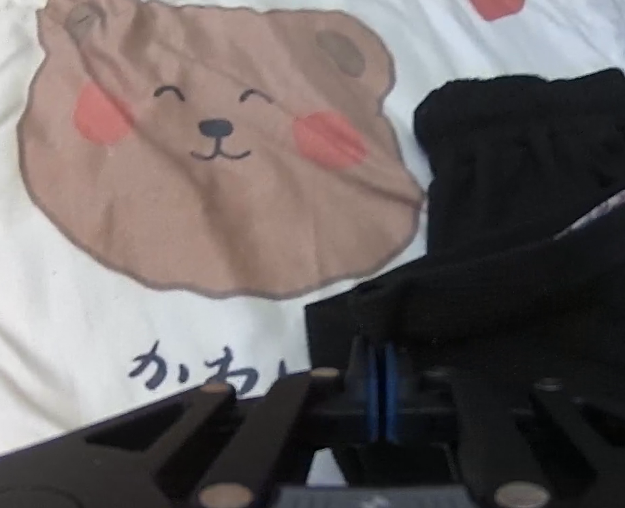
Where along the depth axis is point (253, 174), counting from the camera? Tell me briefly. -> About 22 centimeters.
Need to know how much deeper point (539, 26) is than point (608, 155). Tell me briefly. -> By about 10 centimeters.
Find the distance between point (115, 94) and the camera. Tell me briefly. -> About 22 centimeters.
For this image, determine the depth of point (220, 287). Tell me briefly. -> Roughly 20 centimeters from the viewpoint.
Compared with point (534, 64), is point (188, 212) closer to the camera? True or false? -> True.
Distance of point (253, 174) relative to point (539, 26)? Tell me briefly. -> About 26 centimeters, straight-line.
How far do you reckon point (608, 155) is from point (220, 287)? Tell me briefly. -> Roughly 19 centimeters in a straight line.
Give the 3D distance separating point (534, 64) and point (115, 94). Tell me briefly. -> About 26 centimeters apart.
